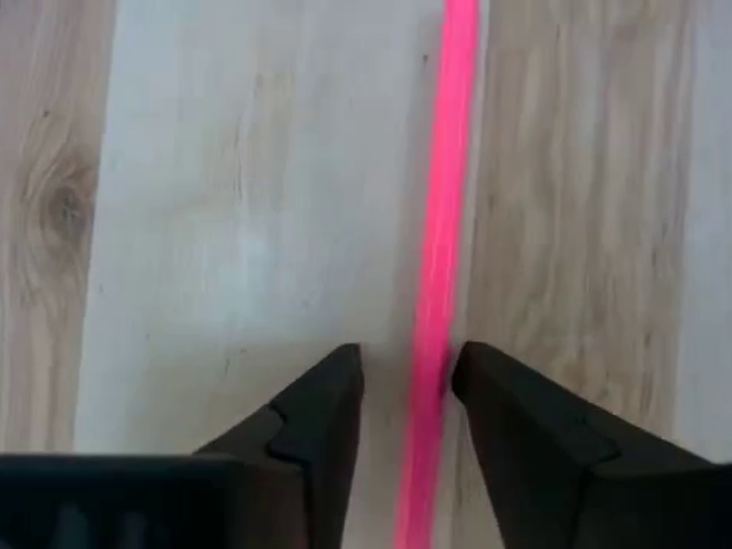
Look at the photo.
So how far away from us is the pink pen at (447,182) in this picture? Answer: 0.095 meters
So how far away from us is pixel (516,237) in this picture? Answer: 0.094 meters
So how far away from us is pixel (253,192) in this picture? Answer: 0.097 meters
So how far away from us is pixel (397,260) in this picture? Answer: 0.095 meters
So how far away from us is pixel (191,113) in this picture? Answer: 0.099 meters
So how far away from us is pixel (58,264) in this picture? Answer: 0.101 meters
